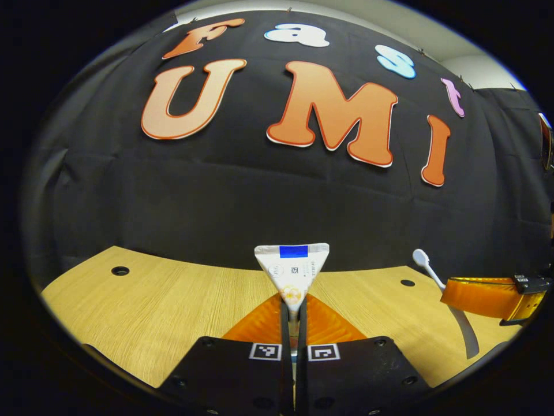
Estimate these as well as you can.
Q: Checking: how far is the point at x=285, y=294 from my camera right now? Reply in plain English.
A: The depth of the point at x=285, y=294 is 11.3 cm.
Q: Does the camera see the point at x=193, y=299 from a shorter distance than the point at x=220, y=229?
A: Yes.
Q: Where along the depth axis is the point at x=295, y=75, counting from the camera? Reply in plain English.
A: Looking through the camera, the point at x=295, y=75 is about 39.8 cm away.
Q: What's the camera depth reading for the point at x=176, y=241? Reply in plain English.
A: In camera coordinates, the point at x=176, y=241 has a depth of 47.3 cm.
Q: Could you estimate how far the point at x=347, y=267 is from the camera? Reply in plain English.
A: From where the picture was taken, the point at x=347, y=267 is about 53.7 cm away.
